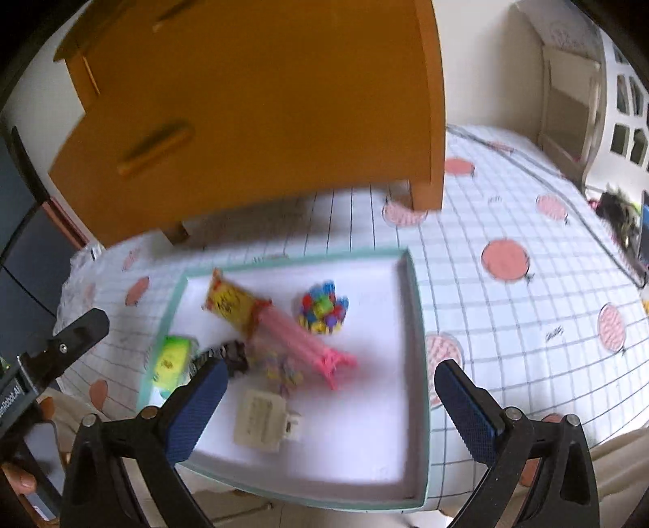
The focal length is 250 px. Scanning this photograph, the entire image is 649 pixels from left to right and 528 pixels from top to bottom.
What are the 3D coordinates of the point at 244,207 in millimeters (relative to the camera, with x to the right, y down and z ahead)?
(-149, -140, 415)

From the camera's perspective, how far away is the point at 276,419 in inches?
6.97

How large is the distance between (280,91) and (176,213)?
0.461 ft

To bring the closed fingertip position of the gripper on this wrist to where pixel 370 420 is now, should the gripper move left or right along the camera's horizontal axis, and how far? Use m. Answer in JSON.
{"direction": "right", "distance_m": 0.034}

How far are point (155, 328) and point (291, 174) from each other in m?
0.304

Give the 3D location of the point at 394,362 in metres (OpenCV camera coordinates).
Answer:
(0.058, 0.068, 0.208)

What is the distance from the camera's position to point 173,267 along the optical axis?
37.0cm

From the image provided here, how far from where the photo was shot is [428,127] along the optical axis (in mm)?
115

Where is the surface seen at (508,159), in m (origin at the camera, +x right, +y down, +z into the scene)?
(0.360, -0.252, 0.354)

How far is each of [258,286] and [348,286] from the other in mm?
108

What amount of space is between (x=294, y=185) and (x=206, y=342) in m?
0.208

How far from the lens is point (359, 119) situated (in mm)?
117

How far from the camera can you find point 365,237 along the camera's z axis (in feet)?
0.999

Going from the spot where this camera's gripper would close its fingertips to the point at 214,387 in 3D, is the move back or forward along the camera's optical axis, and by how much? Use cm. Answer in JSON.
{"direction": "back", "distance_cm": 3.6}

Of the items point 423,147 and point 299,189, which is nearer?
point 423,147

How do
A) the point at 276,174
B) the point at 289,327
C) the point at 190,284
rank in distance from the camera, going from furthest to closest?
the point at 190,284, the point at 289,327, the point at 276,174

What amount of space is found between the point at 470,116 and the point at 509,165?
229 millimetres

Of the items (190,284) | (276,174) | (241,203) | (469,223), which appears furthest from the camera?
(190,284)

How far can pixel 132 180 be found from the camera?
5.91 inches

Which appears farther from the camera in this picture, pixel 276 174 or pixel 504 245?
pixel 504 245

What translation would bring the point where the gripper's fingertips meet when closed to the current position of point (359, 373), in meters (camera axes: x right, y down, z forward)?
(0.027, 0.041, 0.080)

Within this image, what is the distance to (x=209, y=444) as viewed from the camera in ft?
0.629

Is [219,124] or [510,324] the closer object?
[219,124]

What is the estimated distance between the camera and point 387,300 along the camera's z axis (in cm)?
24.5

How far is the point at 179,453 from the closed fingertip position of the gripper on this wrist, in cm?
8.9

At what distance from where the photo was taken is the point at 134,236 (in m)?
0.211

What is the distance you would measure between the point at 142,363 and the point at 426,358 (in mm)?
352
